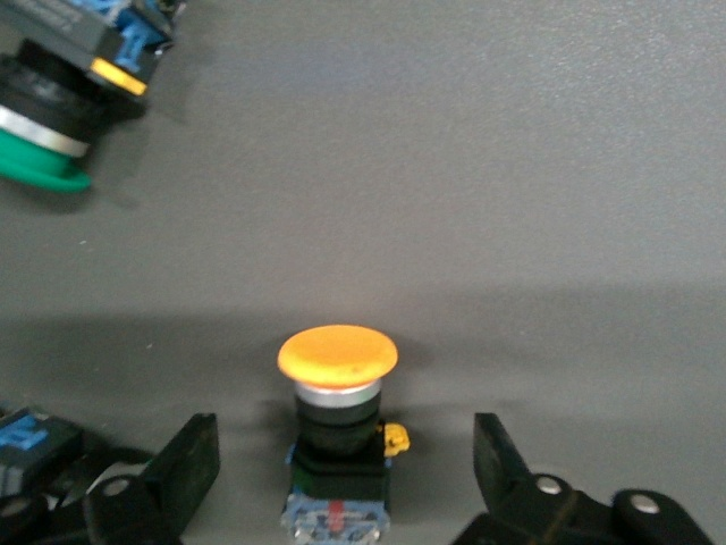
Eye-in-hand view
- Pixel <89, 294> — depth (mm)?
- Roughly 164 millimetres from the viewpoint.
- what depth is pixel <153, 28> at
I need it in mm.
- Roughly 134 millimetres.
- Next, the distance between pixel <553, 87> and pixel <153, 28>. I need it in mm.
- Straight line: 130 millimetres.
- Let me know the depth of pixel <553, 87>. I need it in mm.
- That's 148 millimetres.
